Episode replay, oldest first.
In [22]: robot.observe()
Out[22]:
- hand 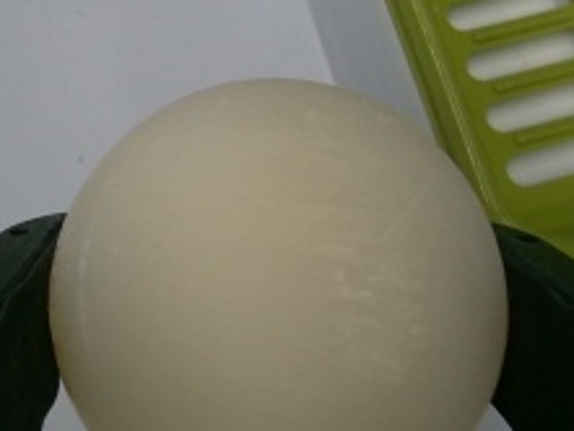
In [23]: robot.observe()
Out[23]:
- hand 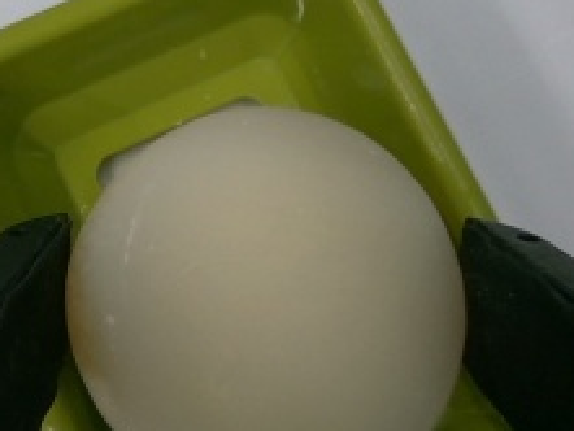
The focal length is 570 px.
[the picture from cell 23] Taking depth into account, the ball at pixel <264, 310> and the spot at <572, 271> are 4.1 centimetres apart.
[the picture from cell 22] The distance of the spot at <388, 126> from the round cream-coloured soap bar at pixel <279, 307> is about 3.0 centimetres.
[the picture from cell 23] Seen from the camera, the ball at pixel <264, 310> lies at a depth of 7.4 centimetres.
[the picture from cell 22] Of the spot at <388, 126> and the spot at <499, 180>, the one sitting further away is the spot at <499, 180>.
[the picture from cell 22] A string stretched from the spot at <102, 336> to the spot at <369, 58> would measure 14.5 centimetres.
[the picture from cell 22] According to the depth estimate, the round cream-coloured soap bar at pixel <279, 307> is 7.1 centimetres from the camera.
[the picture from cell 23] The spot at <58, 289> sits 7.8 centimetres from the camera.
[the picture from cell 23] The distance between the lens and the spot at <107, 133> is 12.9 centimetres.
